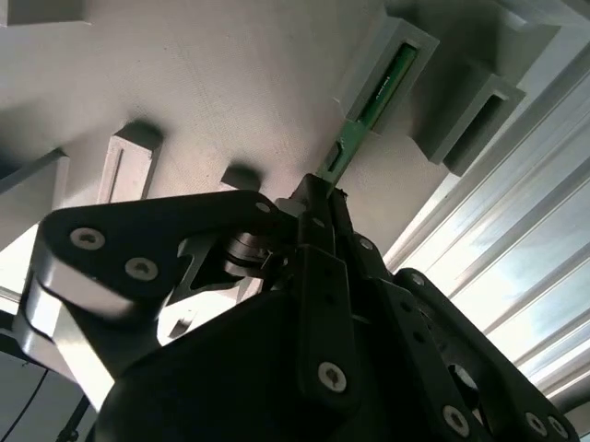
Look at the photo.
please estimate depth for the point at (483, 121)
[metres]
0.130 meters
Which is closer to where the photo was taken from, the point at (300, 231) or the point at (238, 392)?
the point at (238, 392)
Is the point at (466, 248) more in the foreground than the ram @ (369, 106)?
no
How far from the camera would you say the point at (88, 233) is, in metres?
0.076 meters
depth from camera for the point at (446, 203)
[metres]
0.177 meters
